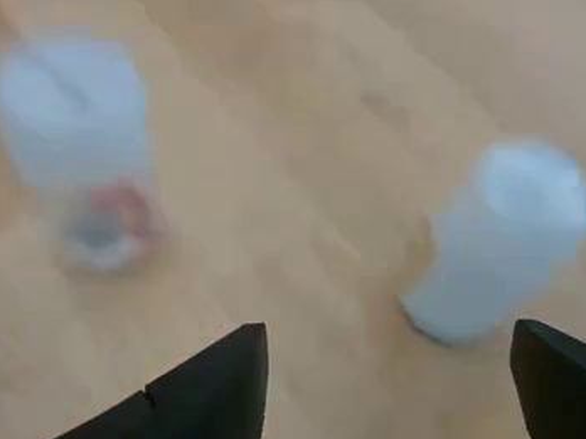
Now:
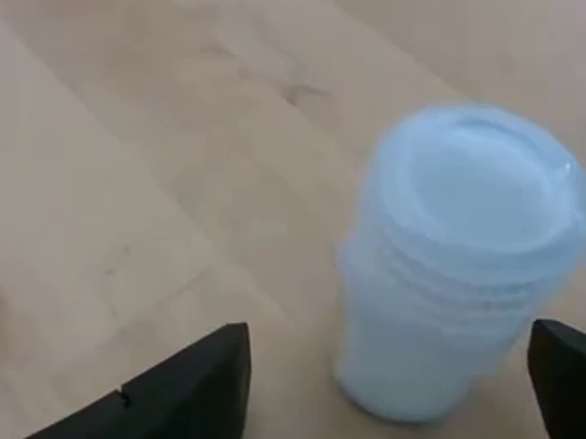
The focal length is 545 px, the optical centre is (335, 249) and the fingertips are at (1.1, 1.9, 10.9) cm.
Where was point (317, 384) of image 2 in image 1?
[388, 307]
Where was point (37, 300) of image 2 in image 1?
[199, 236]
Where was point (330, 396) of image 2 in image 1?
[397, 317]
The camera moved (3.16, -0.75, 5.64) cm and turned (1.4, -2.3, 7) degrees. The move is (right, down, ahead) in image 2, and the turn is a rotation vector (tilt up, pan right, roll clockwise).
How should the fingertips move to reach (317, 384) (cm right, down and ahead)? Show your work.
In image 1: (388, 307)
Lens distortion: small
Corrected for the turn = (388, 307) rotated by (-1.4, 2.3, -7) degrees = (418, 313)
Shift in x = 418 − 317 = 101 px
Pixels from centre = 418 − 335 = 83 px
Depth = (focal length × move right − pixels from centre × move ahead) ÷ shift = (545 × 3.16 − 83 × 5.64) ÷ 101 = (1722.2 − 468.12) ÷ 101 = 1254.08 ÷ 101 = 12.4 cm
Right of the camera = (x − centre x) × depth ÷ focal length = (317 − 335) × 12.4 ÷ 545 = -0.4 cm
Down from the camera = (y − centre y) × depth ÷ focal length = (384 − 249) × 12.4 ÷ 545 = 3.1 cm
From the fingertips = (right, down, depth) − fingertips = (-0.4, 3.1, 12.4) − (1.1, 1.9, 10.9) = (-1.5, 1.2, 1.5) cm
Would the fingertips close on that exact spot? maybe
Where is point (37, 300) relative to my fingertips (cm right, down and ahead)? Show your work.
In image 1: (199, 236)
Lens distortion: small
Corrected for the turn = (199, 236) rotated by (-1.4, 2.3, -7) degrees = (222, 265)
Shift in x = 222 − 37 = 185 px
Pixels from centre = 222 − 335 = -113 px
Depth = (focal length × move right − pixels from centre × move ahead) ÷ shift = (545 × 3.16 − (-113) × 5.64) ÷ 185 = (1722.2 − (-637.32)) ÷ 185 = 2359.52 ÷ 185 = 12.8 cm
Right of the camera = (x − centre x) × depth ÷ focal length = (37 − 335) × 12.8 ÷ 545 = -7.0 cm
Down from the camera = (y − centre y) × depth ÷ focal length = (300 − 249) × 12.8 ÷ 545 = 1.2 cm
From the fingertips = (right, down, depth) − fingertips = (-7.0, 1.2, 12.8) − (1.1, 1.9, 10.9) = (-8.1, -0.7, 1.9) cm
Would the fingertips close on that exact spot? no
